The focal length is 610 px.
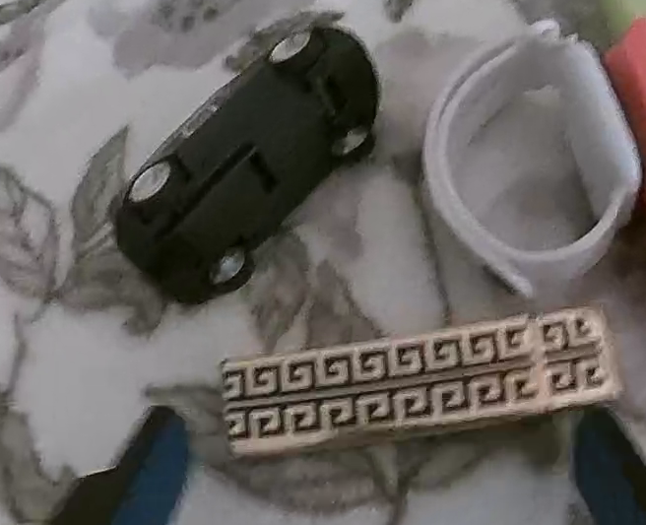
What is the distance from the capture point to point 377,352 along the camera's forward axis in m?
0.119

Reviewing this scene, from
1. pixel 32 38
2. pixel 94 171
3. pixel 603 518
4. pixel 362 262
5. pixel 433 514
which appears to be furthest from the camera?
pixel 32 38

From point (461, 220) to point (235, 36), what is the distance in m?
0.095

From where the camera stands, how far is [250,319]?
14.0cm

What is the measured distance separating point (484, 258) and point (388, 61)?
0.071 m

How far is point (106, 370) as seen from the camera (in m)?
0.141

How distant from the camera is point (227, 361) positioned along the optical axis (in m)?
0.127

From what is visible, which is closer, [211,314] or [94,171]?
[211,314]

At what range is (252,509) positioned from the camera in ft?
0.407

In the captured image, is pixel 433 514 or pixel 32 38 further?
pixel 32 38

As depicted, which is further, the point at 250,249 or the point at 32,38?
the point at 32,38

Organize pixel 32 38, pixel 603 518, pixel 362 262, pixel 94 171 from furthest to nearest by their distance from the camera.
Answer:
1. pixel 32 38
2. pixel 94 171
3. pixel 362 262
4. pixel 603 518

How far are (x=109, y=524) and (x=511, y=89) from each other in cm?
12.8

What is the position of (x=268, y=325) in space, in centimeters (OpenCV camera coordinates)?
(-1.3, 1.5, 13.9)

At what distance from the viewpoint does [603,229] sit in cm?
11.1

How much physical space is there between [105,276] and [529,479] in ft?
0.372

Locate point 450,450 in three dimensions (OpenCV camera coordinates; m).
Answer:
(0.027, 0.040, 0.122)

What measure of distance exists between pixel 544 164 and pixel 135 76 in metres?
0.121

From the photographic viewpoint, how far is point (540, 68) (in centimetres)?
13.1

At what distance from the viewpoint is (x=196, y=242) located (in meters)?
0.130

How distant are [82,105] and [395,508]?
0.472 ft

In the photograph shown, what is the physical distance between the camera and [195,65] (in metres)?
0.172

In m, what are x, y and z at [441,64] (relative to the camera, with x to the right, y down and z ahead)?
(0.032, -0.055, 0.159)
